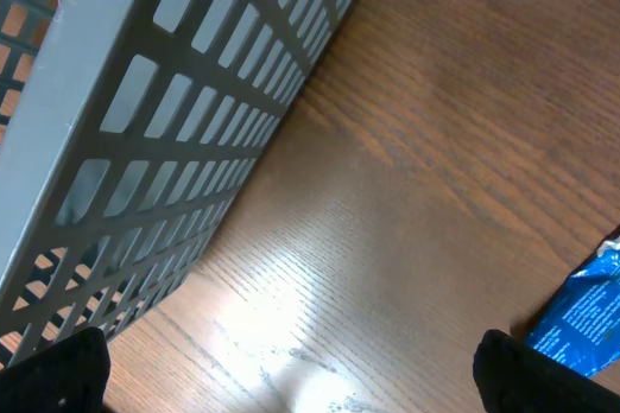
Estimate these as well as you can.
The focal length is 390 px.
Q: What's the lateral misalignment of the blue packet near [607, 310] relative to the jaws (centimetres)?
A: right 22.9
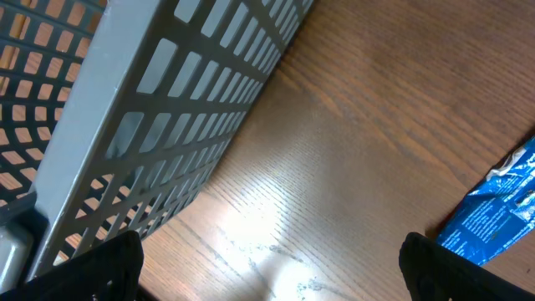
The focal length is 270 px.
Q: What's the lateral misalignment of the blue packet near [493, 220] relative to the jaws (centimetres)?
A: right 22.9
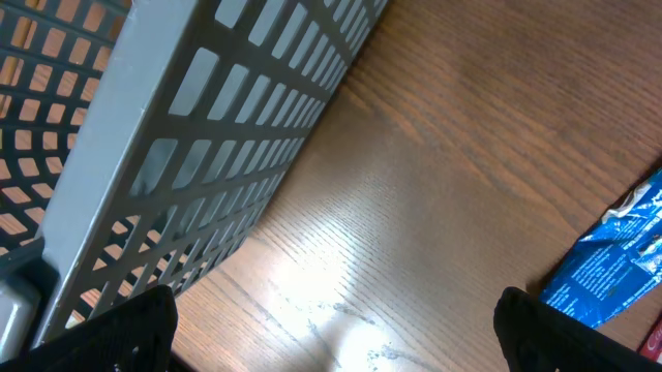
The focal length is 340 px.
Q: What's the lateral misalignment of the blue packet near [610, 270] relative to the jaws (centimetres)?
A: right 22.9
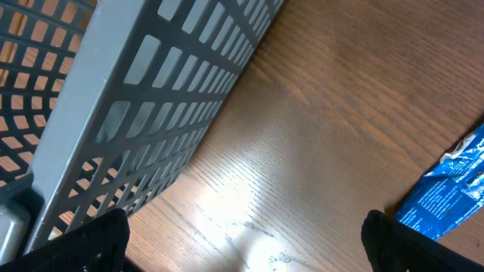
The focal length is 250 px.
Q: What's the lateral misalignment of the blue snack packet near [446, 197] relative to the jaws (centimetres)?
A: right 22.9
